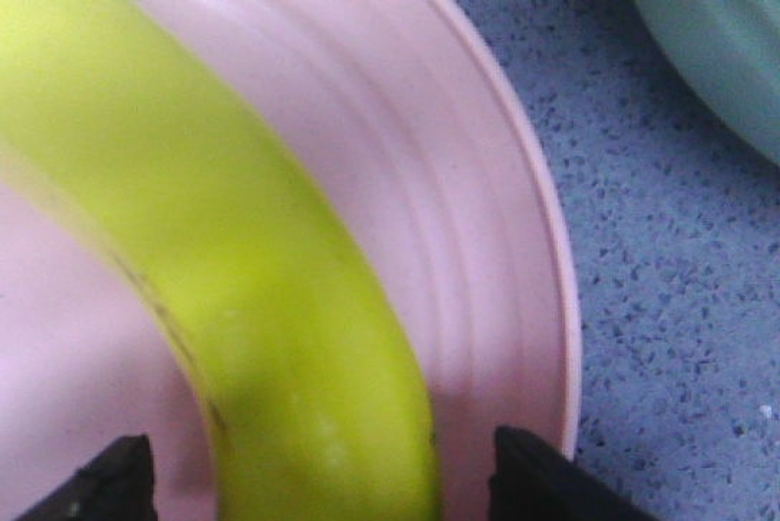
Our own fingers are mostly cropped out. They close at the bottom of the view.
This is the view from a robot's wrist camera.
With respect to the fingers, the banana at (x=73, y=96) is located on the left.
Judging by eye, the banana at (x=73, y=96) is 103 mm from the camera.
